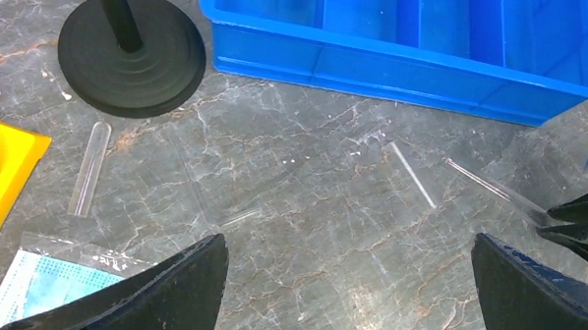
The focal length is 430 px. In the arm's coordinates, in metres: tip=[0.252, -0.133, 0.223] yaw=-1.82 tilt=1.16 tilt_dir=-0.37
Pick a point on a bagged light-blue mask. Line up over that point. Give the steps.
Bagged light-blue mask: at (49, 284)
Spot straight below the gripper: (285, 278)
Offset right in the picture: about -0.168 m
Offset up in the picture: about -0.005 m
Picture right, in the arm's axes = (cos(yaw), sin(yaw)) = (cos(-1.82), sin(-1.82)) = (-0.247, -0.969)
Picture up, in the arm's axes = (-sin(yaw), cos(yaw)) = (0.969, -0.247)
Move = offset right * picture right + offset up * picture up = -0.168 * (-0.247, -0.969) + (-0.005) * (0.969, -0.247) = (0.037, 0.164) m
Target = tip + move = (0.252, -0.133) + (0.037, 0.164) = (0.289, 0.031) m
Distance to move = sqrt(0.037^2 + 0.164^2) = 0.168 m
Lined up before the move (within 0.02 m)? 0.168 >= 0.02, so no
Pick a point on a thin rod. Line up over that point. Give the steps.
Thin rod: at (412, 174)
Spot straight below the gripper: (285, 278)
Offset right in the picture: about 0.116 m
Offset up in the picture: about 0.098 m
Picture right, in the arm's axes = (cos(yaw), sin(yaw)) = (cos(-1.82), sin(-1.82)) = (-0.247, -0.969)
Picture up, in the arm's axes = (-sin(yaw), cos(yaw)) = (0.969, -0.247)
Move = offset right * picture right + offset up * picture up = 0.116 * (-0.247, -0.969) + 0.098 * (0.969, -0.247) = (0.066, -0.137) m
Target = tip + move = (0.252, -0.133) + (0.066, -0.137) = (0.318, -0.270) m
Distance to move = sqrt(0.066^2 + (-0.137)^2) = 0.152 m
Lined up before the move (within 0.02 m)? 0.152 >= 0.02, so no
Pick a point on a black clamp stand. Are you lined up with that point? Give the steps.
Black clamp stand: at (134, 52)
Spot straight below the gripper: (285, 278)
Offset right in the picture: about -0.127 m
Offset up in the picture: about 0.176 m
Picture right, in the arm's axes = (cos(yaw), sin(yaw)) = (cos(-1.82), sin(-1.82)) = (-0.247, -0.969)
Picture up, in the arm's axes = (-sin(yaw), cos(yaw)) = (0.969, -0.247)
Move = offset right * picture right + offset up * picture up = -0.127 * (-0.247, -0.969) + 0.176 * (0.969, -0.247) = (0.202, 0.080) m
Target = tip + move = (0.252, -0.133) + (0.202, 0.080) = (0.454, -0.053) m
Distance to move = sqrt(0.202^2 + 0.080^2) = 0.217 m
Lined up (within 0.02 m)? 0.217 >= 0.02, so no
